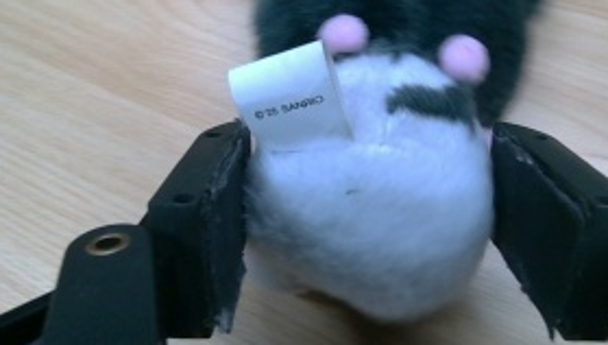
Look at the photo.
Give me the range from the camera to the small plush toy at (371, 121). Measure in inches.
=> Around 3.2 in.
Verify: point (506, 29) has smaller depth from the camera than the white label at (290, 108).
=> No
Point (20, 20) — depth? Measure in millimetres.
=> Point (20, 20) sits about 179 mm away.
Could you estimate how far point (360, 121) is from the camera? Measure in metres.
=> 0.082 m or so.
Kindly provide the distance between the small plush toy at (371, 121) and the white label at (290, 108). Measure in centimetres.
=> 1.4 cm
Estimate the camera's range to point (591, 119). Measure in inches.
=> Estimated at 5.3 in.
